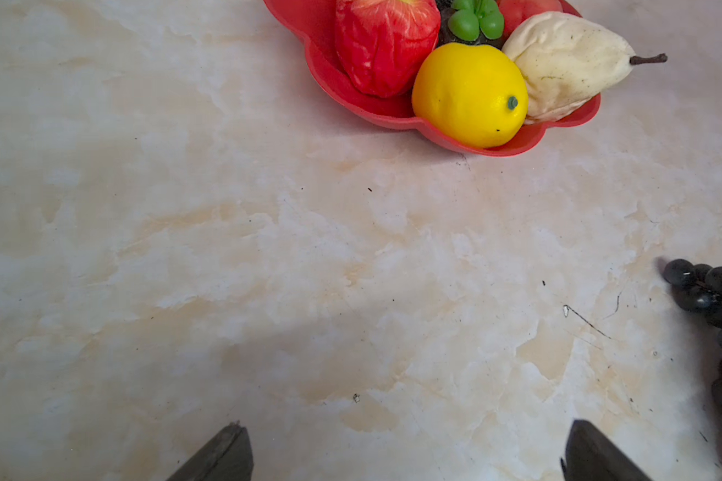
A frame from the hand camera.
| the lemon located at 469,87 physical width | 7 cm |
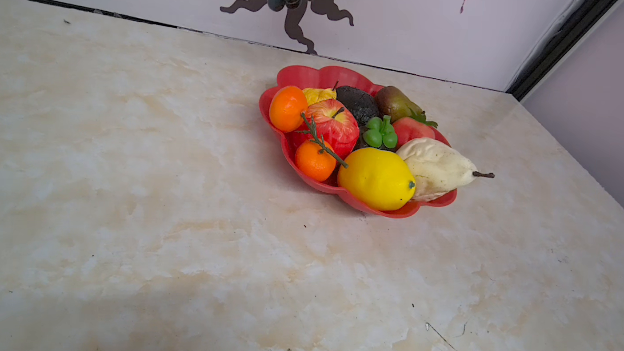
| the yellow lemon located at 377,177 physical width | 7 cm |
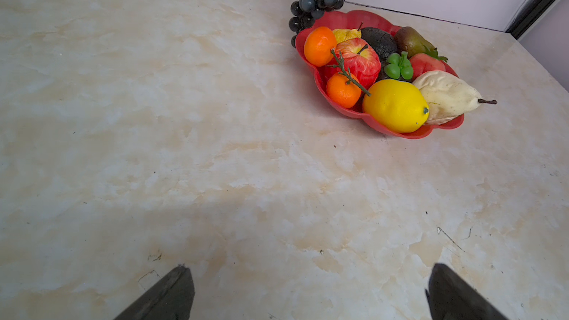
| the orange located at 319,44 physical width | 3 cm |
